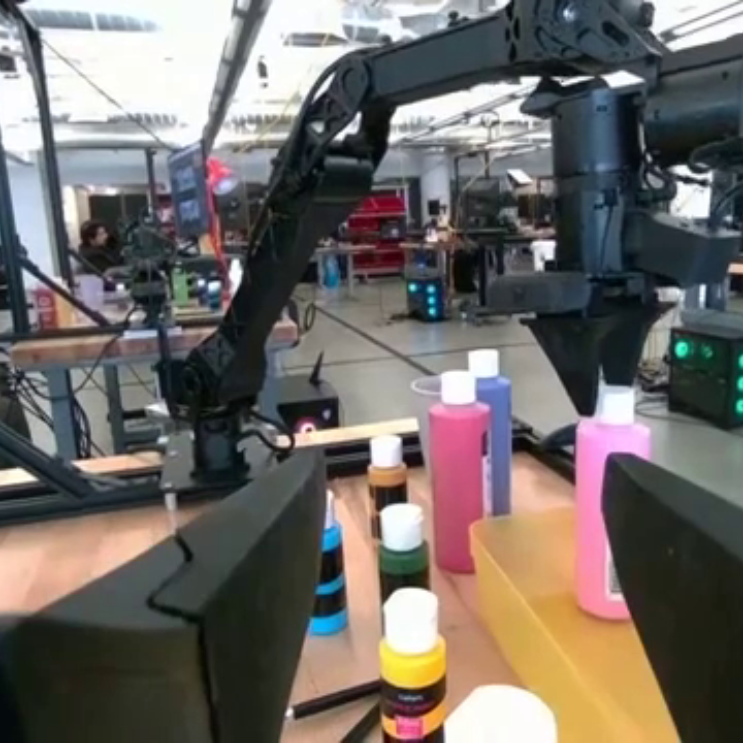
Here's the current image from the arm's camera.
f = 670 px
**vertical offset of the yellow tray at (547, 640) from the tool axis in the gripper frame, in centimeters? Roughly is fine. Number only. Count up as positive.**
-20

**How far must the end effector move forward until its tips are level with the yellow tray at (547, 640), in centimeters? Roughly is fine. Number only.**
18

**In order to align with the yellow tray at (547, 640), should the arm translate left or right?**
right

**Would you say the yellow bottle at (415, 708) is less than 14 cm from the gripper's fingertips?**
No

